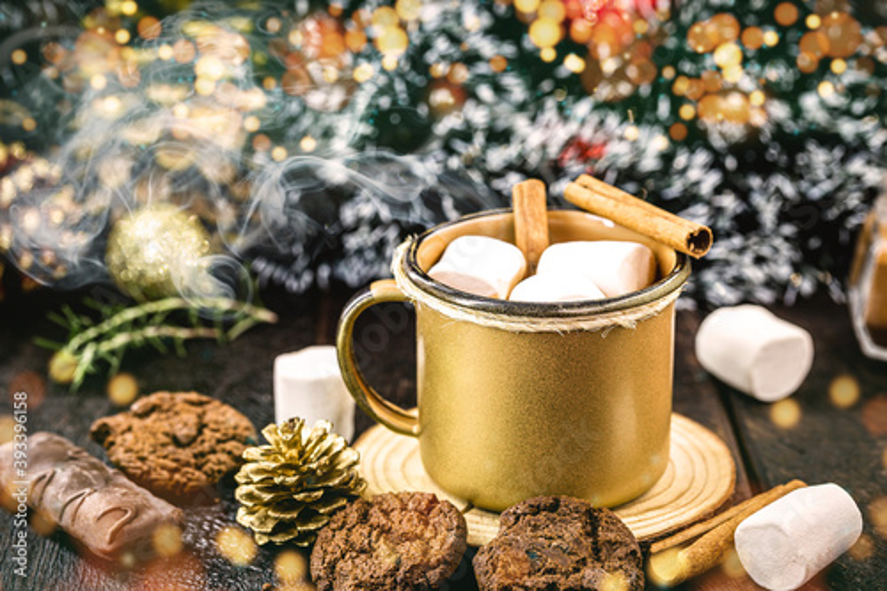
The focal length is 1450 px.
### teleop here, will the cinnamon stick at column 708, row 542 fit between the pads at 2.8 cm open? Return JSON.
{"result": true}

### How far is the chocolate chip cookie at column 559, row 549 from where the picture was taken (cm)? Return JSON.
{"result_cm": 40.5}

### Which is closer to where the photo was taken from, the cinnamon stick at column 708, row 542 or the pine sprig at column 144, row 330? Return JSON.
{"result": "cinnamon stick"}

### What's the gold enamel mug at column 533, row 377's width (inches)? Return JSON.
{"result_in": 3.5}

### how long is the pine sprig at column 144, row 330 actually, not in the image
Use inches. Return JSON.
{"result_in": 3.9}

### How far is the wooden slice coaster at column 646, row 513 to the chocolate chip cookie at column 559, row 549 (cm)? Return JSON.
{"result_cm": 4.3}

